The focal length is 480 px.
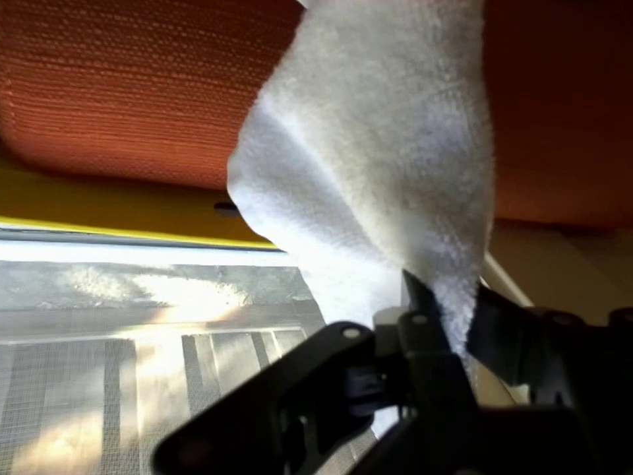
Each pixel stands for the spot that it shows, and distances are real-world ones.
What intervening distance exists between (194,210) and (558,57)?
0.289 metres

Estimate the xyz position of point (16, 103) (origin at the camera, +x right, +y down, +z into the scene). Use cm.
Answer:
(-13.6, -6.1, 23.3)

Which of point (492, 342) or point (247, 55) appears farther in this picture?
point (247, 55)

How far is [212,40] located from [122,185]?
0.302 feet

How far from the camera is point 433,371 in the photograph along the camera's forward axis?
97 mm

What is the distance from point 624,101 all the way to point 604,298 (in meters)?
0.162

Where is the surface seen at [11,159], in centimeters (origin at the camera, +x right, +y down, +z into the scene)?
(-15.4, -4.0, 25.8)

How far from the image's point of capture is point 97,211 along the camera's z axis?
246 mm

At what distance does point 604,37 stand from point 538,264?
191mm

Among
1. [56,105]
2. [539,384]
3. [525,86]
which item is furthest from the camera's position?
[525,86]

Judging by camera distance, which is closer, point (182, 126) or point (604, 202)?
point (182, 126)

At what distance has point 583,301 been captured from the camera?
1.218 feet

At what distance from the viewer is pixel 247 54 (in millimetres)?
241

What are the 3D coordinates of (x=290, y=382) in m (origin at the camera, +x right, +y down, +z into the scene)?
(-0.005, 0.030, 0.102)

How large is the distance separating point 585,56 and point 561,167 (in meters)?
0.088

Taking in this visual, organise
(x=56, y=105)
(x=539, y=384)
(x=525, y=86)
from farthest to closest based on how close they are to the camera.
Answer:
(x=525, y=86) → (x=56, y=105) → (x=539, y=384)

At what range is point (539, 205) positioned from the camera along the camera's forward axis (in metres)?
0.395

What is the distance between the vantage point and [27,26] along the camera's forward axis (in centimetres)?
22.6

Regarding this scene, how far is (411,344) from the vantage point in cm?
10.9

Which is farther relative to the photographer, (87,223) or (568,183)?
(568,183)

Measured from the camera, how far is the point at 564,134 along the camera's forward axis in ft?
1.174

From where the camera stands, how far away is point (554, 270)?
0.398 meters

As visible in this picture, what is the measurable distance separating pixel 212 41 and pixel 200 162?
62 mm
